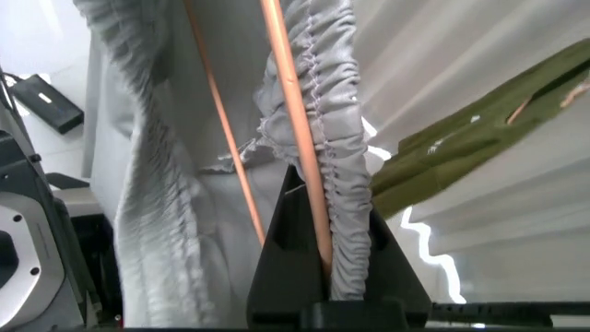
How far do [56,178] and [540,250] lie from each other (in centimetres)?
156.2

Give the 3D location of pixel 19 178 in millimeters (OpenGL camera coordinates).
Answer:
(-314, -15, -335)

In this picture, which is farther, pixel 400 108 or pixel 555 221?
pixel 400 108

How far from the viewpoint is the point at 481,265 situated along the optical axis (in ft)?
4.21

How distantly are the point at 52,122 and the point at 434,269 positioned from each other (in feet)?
5.51

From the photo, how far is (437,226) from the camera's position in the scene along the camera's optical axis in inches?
53.33

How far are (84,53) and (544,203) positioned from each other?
1.75m

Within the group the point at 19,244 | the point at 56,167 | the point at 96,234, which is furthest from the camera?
the point at 56,167

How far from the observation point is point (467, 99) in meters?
1.09

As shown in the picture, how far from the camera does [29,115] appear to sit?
0.97 m

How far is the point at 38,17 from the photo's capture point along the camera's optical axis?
1092mm

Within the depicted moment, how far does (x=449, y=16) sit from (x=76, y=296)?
1313mm

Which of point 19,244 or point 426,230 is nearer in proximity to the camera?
point 19,244

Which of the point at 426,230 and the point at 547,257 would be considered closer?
the point at 547,257

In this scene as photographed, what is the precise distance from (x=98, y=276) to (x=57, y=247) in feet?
1.63

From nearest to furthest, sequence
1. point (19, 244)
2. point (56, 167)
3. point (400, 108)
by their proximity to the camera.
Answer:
1. point (19, 244)
2. point (56, 167)
3. point (400, 108)

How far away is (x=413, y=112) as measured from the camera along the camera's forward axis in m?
1.30

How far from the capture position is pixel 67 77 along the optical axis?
1.06 m

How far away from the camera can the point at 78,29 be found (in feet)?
3.73

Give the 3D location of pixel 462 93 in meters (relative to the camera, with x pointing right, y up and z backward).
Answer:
(0.640, 0.271, -1.108)

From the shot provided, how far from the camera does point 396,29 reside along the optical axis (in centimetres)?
128.4

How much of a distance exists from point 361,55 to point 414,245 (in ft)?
3.12

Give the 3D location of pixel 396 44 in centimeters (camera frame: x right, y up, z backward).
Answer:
(46.1, 53.3, -130.3)
